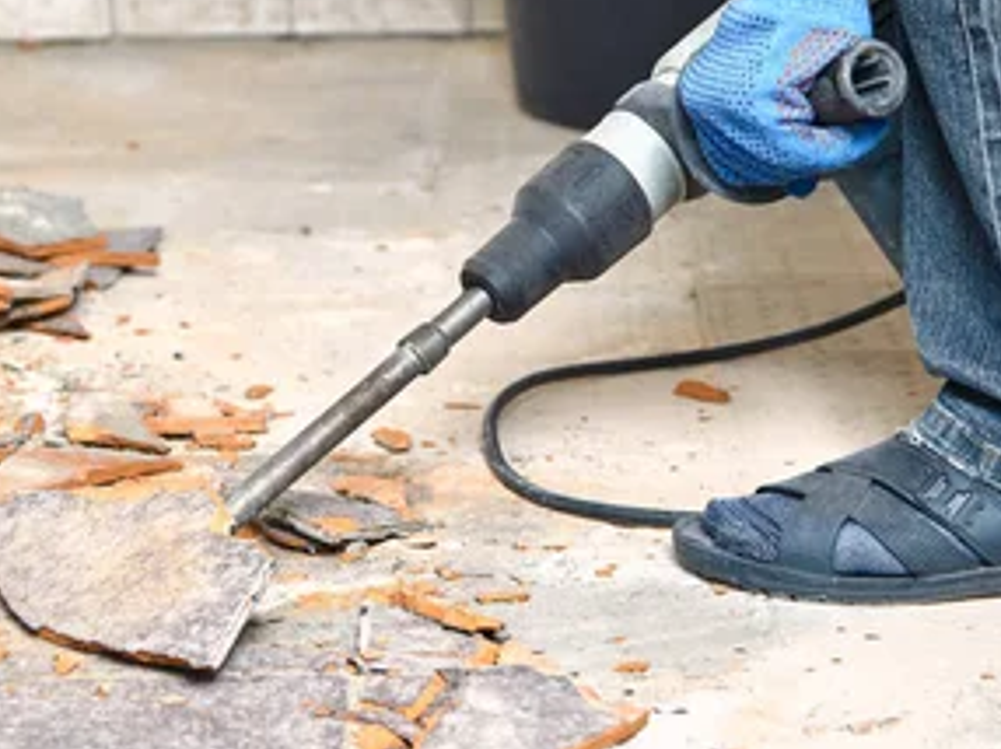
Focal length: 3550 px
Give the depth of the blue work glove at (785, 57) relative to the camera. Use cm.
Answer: About 179 cm.
